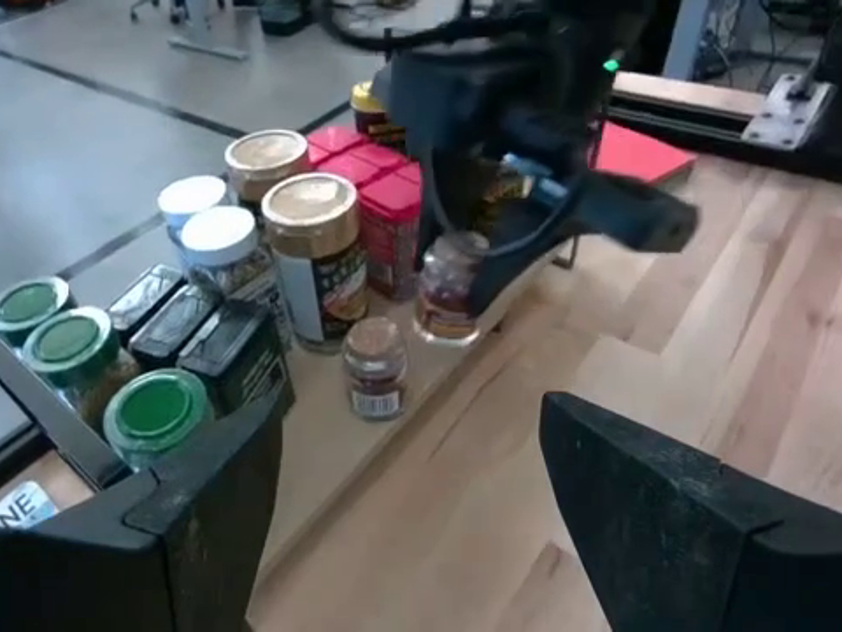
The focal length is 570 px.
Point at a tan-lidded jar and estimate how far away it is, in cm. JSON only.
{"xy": [311, 222], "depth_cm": 32.4}
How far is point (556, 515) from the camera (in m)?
0.348
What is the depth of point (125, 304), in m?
0.334
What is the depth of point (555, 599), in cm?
31.3
